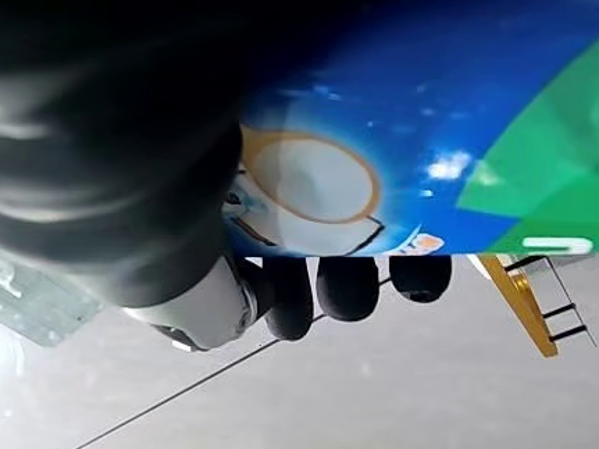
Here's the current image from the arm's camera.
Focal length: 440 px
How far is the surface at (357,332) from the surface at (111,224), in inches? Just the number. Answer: 22.8
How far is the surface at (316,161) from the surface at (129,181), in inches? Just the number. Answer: 1.8
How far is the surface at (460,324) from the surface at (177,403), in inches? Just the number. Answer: 18.5
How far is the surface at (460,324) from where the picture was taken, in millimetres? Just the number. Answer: 602
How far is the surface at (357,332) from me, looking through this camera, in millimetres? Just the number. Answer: 618
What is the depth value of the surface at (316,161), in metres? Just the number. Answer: 0.102
